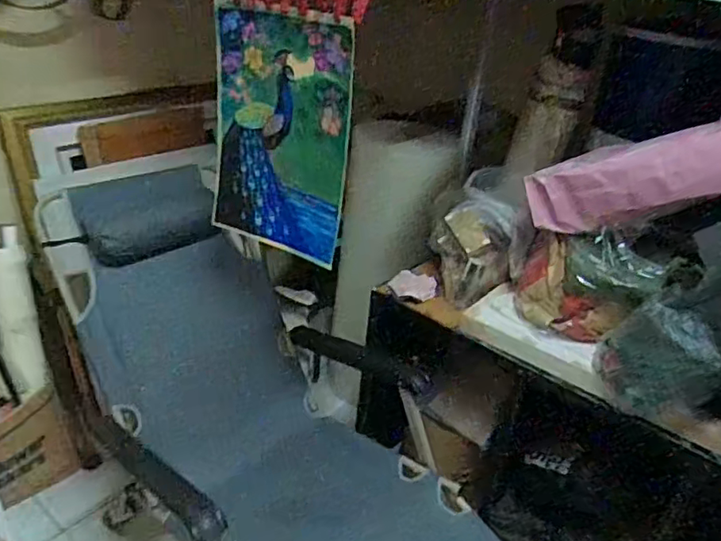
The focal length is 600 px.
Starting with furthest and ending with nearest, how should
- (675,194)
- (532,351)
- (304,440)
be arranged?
(304,440) → (532,351) → (675,194)

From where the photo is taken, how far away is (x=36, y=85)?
1.698 m

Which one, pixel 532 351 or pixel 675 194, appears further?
pixel 532 351

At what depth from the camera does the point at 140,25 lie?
1.736 metres

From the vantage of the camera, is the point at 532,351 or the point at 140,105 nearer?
the point at 532,351

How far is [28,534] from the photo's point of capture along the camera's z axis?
1.543 metres

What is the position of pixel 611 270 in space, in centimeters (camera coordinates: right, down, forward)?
(53.8, -0.1, 126.7)

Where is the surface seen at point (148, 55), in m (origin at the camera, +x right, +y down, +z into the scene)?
(-0.621, -0.633, 1.782)

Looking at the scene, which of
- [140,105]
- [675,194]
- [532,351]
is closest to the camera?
[675,194]

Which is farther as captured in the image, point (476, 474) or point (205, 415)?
point (476, 474)

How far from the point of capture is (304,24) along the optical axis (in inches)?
45.59

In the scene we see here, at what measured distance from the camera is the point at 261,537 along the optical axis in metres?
1.426

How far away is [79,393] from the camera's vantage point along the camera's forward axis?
178.3 cm

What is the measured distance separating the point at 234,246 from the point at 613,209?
3.112ft

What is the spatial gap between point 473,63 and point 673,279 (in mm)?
892

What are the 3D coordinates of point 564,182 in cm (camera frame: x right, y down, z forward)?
(44.8, -19.4, 130.4)

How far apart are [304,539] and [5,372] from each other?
850mm

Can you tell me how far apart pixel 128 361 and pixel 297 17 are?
0.857 meters

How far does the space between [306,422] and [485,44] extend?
3.793ft

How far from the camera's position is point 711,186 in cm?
112.4

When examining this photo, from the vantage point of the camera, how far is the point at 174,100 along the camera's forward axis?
186.7 cm

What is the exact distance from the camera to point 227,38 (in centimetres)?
125.9

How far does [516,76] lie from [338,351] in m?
0.948
